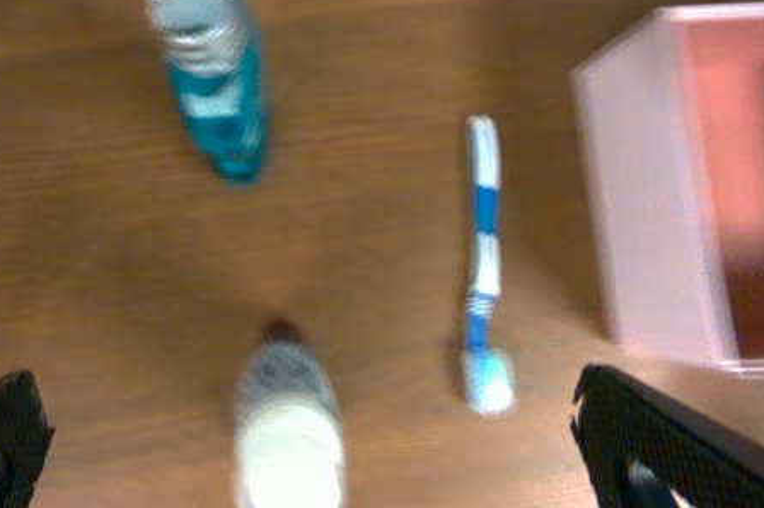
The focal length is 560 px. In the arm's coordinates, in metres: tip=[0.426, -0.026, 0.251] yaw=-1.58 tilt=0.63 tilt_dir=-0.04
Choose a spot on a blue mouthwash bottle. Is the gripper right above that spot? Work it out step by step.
Blue mouthwash bottle: at (196, 2)
Going straight down, the gripper lands at: (305, 327)
Offset right in the picture ≈ -0.042 m
Offset up in the picture ≈ 0.122 m
Picture right, in the arm's axes = (cos(yaw), sin(yaw)) = (cos(-1.58), sin(-1.58)) = (-0.009, -1.000)
Picture up, in the arm's axes = (-sin(yaw), cos(yaw)) = (1.000, -0.009)
Move = offset right × picture right + offset up × picture up = -0.042 × (-0.009, -1.000) + 0.122 × (1.000, -0.009) = (0.122, 0.041) m
New position = tip + move = (0.426, -0.026) + (0.122, 0.041) = (0.548, 0.015) m
Length of the move = √(0.122² + 0.041²) = 0.129 m
Lined up (within 0.02 m)? 0.129 ≥ 0.02, so no
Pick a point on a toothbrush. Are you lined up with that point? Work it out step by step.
Toothbrush: at (488, 365)
Going straight down, the gripper lands at: (305, 327)
Offset right in the picture ≈ 0.114 m
Offset up in the picture ≈ -0.022 m
Picture right, in the arm's axes = (cos(yaw), sin(yaw)) = (cos(-1.58), sin(-1.58)) = (-0.009, -1.000)
Picture up, in the arm's axes = (-sin(yaw), cos(yaw)) = (1.000, -0.009)
Move = offset right × picture right + offset up × picture up = 0.114 × (-0.009, -1.000) + (-0.022) × (1.000, -0.009) = (-0.023, -0.114) m
New position = tip + move = (0.426, -0.026) + (-0.023, -0.114) = (0.403, -0.140) m
Length of the move = √((-0.023)² + (-0.114)²) = 0.116 m
Lined up (within 0.02 m)? 0.116 ≥ 0.02, so no
